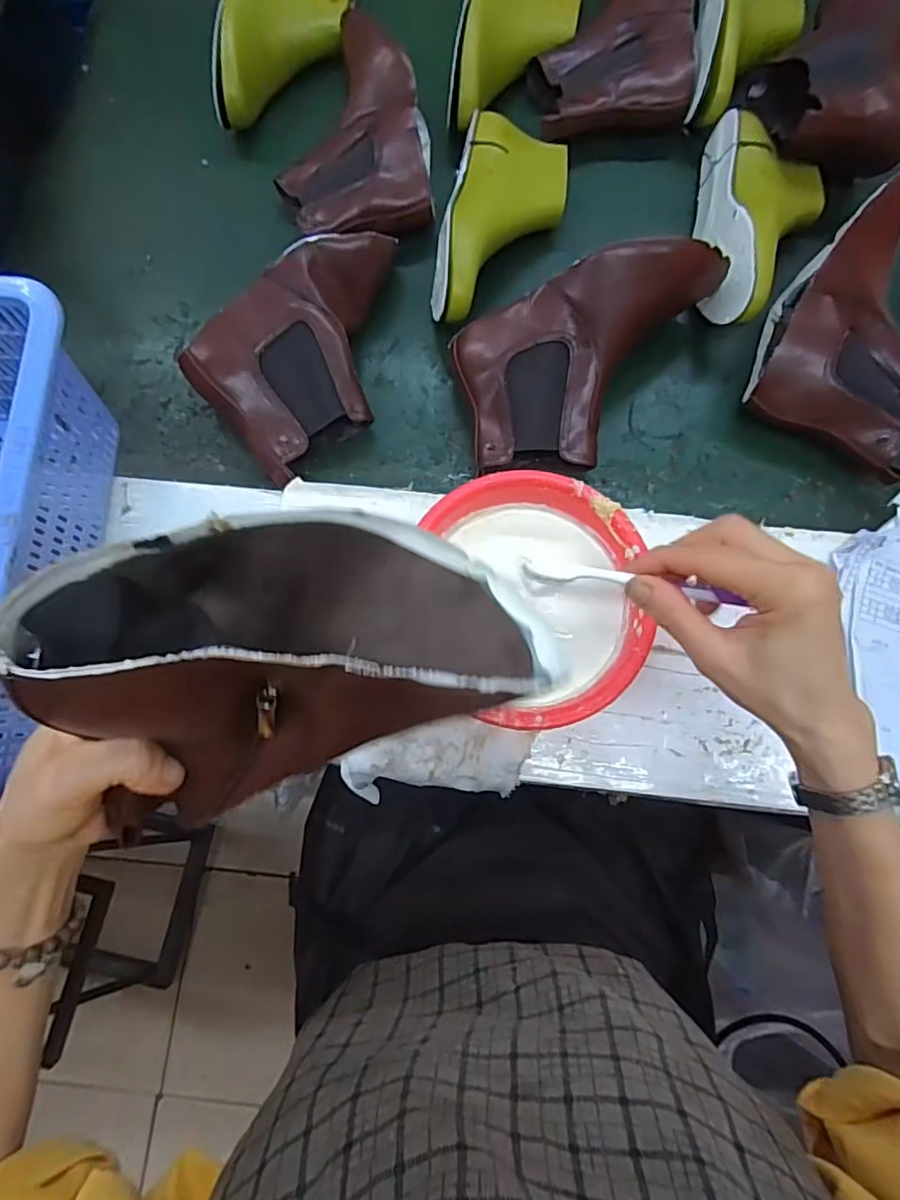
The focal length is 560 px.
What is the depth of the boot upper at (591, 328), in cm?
51.6
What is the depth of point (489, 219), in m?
0.535
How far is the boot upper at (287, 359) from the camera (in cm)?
54.6
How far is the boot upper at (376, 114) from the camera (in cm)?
61.1
